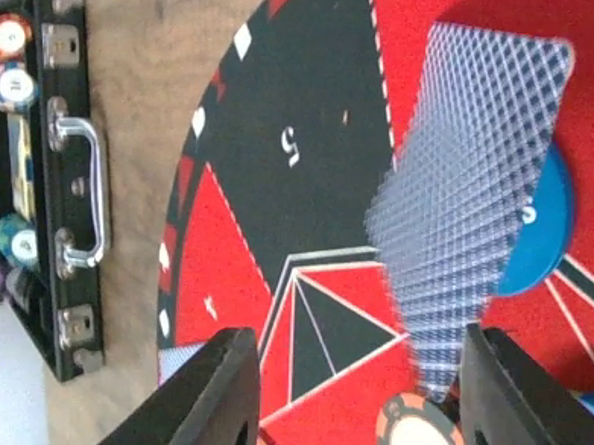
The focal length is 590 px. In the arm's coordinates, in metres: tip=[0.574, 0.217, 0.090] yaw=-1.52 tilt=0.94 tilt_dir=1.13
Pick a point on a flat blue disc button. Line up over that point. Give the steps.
Flat blue disc button: pixel (546, 239)
Where the gripper would land: (579, 287)
Offset right in the picture ≈ -0.006 m
Offset up in the picture ≈ 0.010 m
Picture right, in the arm's axes = (cos(yaw), sin(yaw)) = (cos(-1.52), sin(-1.52)) = (0.051, -0.999)
Picture up, in the arm's axes = (-sin(yaw), cos(yaw)) = (0.999, 0.051)
Move = offset right · picture right + offset up · picture up = -0.006 · (0.051, -0.999) + 0.010 · (0.999, 0.051) = (0.010, 0.007) m
Target = tip + move = (0.574, 0.217) + (0.010, 0.007) = (0.584, 0.224) m
Length of the move = √(0.010² + 0.007²) = 0.012 m
Already lined up (within 0.02 m)? 0.012 < 0.02, so yes
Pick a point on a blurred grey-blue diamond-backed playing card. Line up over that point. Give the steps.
Blurred grey-blue diamond-backed playing card: pixel (473, 163)
Where the gripper would land: (579, 287)
Offset right in the picture ≈ -0.026 m
Offset up in the picture ≈ 0.027 m
Picture right, in the arm's axes = (cos(yaw), sin(yaw)) = (cos(-1.52), sin(-1.52)) = (0.051, -0.999)
Picture up, in the arm's axes = (-sin(yaw), cos(yaw)) = (0.999, 0.051)
Move = offset right · picture right + offset up · picture up = -0.026 · (0.051, -0.999) + 0.027 · (0.999, 0.051) = (0.026, 0.027) m
Target = tip + move = (0.574, 0.217) + (0.026, 0.027) = (0.600, 0.244) m
Length of the move = √(0.026² + 0.027²) = 0.037 m
Already lined up (within 0.02 m)? 0.037 ≥ 0.02, so no
